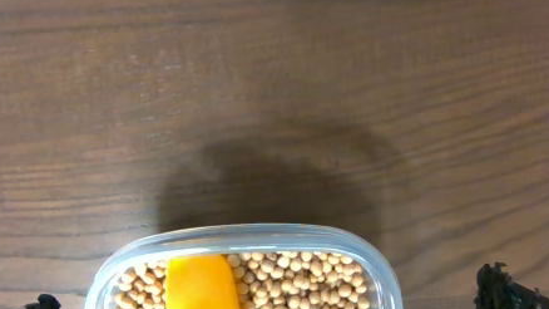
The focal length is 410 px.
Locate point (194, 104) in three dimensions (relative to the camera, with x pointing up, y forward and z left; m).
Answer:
(0.031, 0.261, 0.051)

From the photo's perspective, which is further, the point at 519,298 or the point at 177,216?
the point at 177,216

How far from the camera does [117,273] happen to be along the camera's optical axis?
195 mm

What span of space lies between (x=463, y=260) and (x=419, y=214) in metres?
0.044

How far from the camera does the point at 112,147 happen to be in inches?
10.33

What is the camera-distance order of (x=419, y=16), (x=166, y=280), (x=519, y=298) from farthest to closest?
1. (x=419, y=16)
2. (x=166, y=280)
3. (x=519, y=298)

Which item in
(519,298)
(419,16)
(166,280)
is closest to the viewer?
(519,298)

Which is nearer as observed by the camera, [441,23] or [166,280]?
[166,280]

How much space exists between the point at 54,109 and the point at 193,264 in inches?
5.74

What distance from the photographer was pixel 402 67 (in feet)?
0.852

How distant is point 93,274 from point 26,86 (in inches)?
5.21

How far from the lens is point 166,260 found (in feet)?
0.666

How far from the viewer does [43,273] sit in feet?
0.883

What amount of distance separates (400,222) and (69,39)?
24.3 cm

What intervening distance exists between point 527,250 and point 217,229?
0.208m

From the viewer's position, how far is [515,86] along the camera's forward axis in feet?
0.856

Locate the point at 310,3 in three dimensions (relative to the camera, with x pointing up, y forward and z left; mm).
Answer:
(93, 256, -22)

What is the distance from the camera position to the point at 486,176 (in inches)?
10.44

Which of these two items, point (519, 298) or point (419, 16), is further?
point (419, 16)

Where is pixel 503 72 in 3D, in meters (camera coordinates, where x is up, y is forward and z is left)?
(0.051, 0.260, -0.142)

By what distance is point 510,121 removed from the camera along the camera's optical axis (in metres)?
0.263

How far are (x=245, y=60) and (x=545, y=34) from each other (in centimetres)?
18.5

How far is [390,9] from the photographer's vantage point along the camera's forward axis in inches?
10.12
